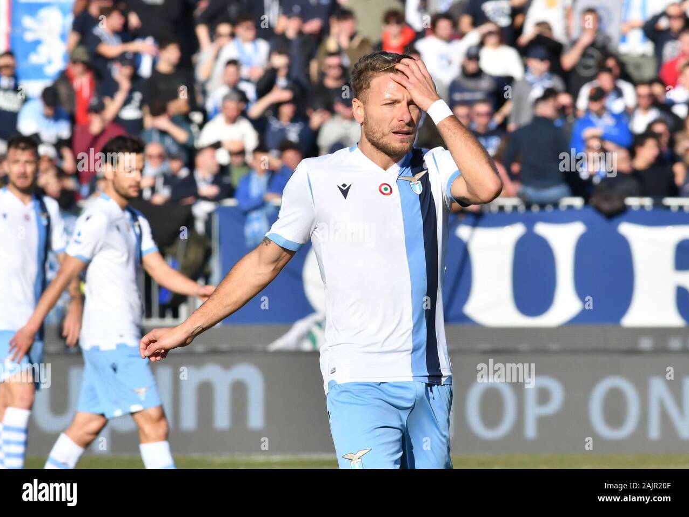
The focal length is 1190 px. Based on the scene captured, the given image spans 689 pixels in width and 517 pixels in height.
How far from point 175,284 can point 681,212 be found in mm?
5571

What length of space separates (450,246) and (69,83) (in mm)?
5077

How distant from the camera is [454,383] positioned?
1126cm

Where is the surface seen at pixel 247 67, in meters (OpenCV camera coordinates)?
(-1.11, -2.17, 13.56)

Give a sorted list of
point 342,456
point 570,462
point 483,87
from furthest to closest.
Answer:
point 483,87 > point 570,462 > point 342,456

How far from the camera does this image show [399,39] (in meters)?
13.7

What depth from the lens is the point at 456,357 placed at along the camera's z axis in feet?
37.9

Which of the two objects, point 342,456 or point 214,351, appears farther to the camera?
point 214,351

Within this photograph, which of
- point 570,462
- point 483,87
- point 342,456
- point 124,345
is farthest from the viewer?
point 483,87

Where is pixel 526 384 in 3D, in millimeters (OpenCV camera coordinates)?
(1759, 1223, 11513)

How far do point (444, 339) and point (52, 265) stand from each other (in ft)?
22.7

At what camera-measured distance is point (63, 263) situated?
337 inches

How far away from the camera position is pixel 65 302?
37.8 feet

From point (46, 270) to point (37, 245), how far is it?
29.5 inches

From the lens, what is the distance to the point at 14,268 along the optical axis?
9.56m

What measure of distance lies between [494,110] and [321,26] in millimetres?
2308

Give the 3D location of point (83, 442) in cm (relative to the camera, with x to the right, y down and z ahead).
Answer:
(-191, 134, 868)

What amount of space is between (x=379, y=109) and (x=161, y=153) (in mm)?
7552

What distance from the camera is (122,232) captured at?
338 inches

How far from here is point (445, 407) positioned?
537 centimetres

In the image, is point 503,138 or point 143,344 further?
point 503,138

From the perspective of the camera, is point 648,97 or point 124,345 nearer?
point 124,345

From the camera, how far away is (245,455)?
11.5 m
